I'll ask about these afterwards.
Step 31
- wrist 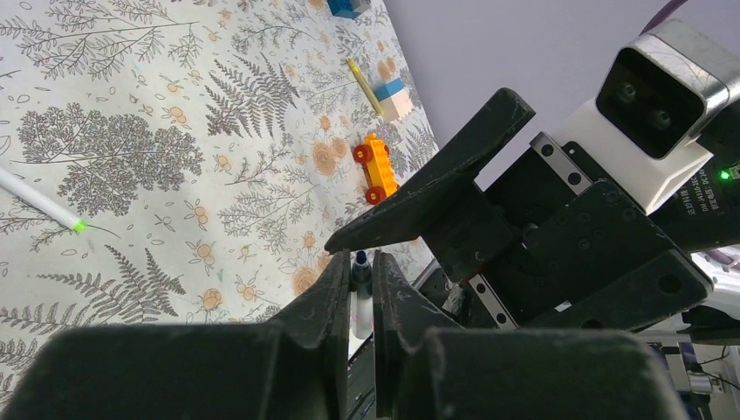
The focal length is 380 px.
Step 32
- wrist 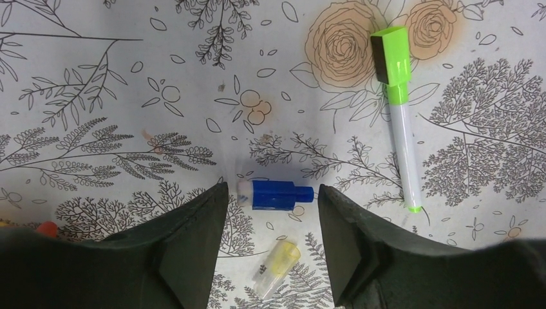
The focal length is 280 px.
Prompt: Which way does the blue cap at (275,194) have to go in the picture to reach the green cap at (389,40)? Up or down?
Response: up

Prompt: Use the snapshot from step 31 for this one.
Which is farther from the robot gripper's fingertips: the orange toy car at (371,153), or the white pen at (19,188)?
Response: the orange toy car

